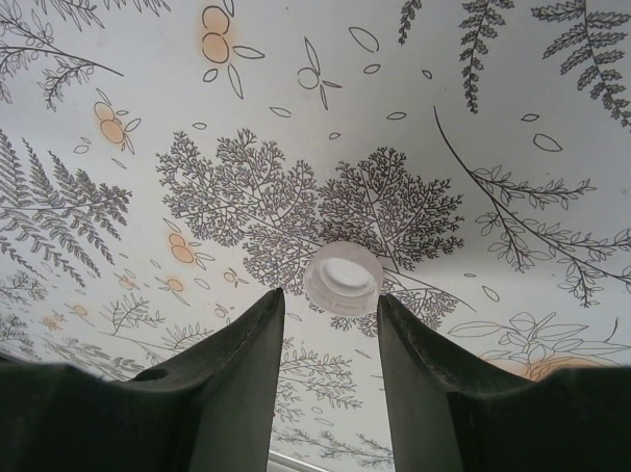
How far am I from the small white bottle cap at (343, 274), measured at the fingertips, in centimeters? roughly 1.7cm
